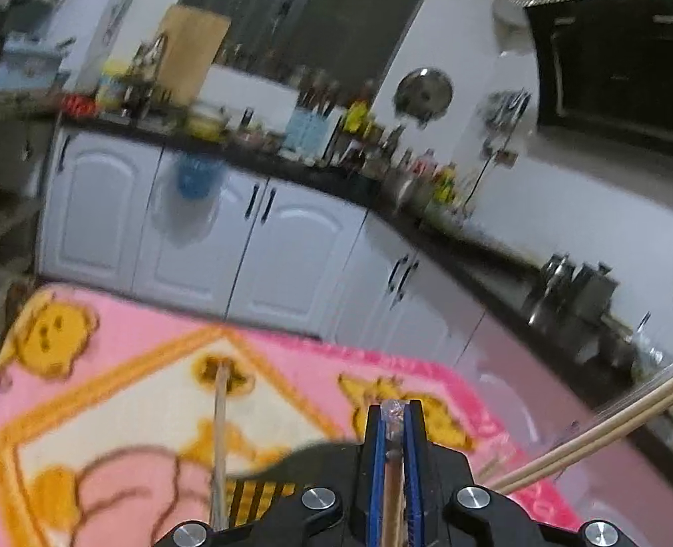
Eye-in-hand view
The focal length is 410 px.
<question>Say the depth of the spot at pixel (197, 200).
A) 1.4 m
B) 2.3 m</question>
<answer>A)</answer>
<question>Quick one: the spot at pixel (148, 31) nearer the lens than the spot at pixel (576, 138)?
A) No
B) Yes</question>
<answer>A)</answer>
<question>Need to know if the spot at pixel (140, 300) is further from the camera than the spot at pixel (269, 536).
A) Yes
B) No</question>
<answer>A)</answer>
